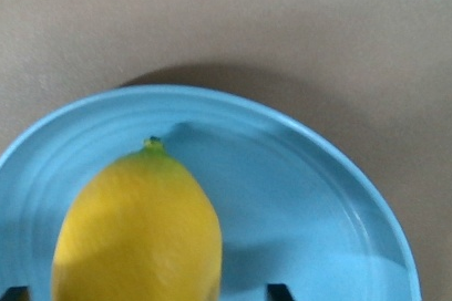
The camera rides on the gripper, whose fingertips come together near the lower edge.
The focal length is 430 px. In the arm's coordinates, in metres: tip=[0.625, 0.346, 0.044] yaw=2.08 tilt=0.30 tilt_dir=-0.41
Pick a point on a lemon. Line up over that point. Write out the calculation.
Lemon: at (136, 269)
Where the gripper would land: (149, 293)
Error right in the image ≈ 0.002 m
Error up in the image ≈ 0.022 m
Image right, in the arm's axes = (cos(yaw), sin(yaw)) = (cos(2.08), sin(2.08)) = (-0.487, 0.873)
Image up, in the arm's axes = (-sin(yaw), cos(yaw)) = (-0.873, -0.487)
Move = error right · image right + error up · image up = 0.002 · (-0.487, 0.873) + 0.022 · (-0.873, -0.487) = (-0.020, -0.009) m
Goal = tip + move = (0.625, 0.346) + (-0.020, -0.009) = (0.605, 0.337) m
Length of the move = √((-0.020)² + (-0.009)²) = 0.022 m
Lined up already (within 0.02 m)? 0.022 ≥ 0.02, so no
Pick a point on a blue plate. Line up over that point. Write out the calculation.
Blue plate: at (309, 225)
Where the gripper would land: (149, 293)
Error right in the image ≈ 0.059 m
Error up in the image ≈ 0.020 m
Image right, in the arm's axes = (cos(yaw), sin(yaw)) = (cos(2.08), sin(2.08)) = (-0.487, 0.873)
Image up, in the arm's axes = (-sin(yaw), cos(yaw)) = (-0.873, -0.487)
Move = error right · image right + error up · image up = 0.059 · (-0.487, 0.873) + 0.020 · (-0.873, -0.487) = (-0.046, 0.042) m
Goal = tip + move = (0.625, 0.346) + (-0.046, 0.042) = (0.579, 0.388) m
Length of the move = √((-0.046)² + 0.042²) = 0.062 m
Lined up already (within 0.02 m)? 0.062 ≥ 0.02, so no
